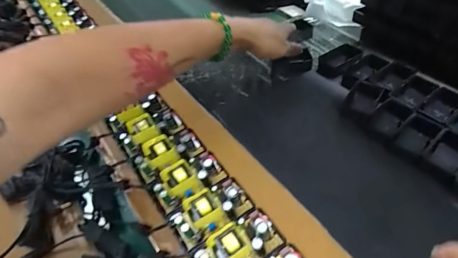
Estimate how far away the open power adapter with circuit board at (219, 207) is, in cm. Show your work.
Opposite edges: (176, 231), (242, 190)
Actual size ≈ 6.8 cm
Size in the image = √((242 − 176)² + (231 − 190)²) = 78 px
Focal length ≈ 320 px
Depth = focal length × actual size / size in the image = 320 × 6.8 / 78 = 27.9 cm
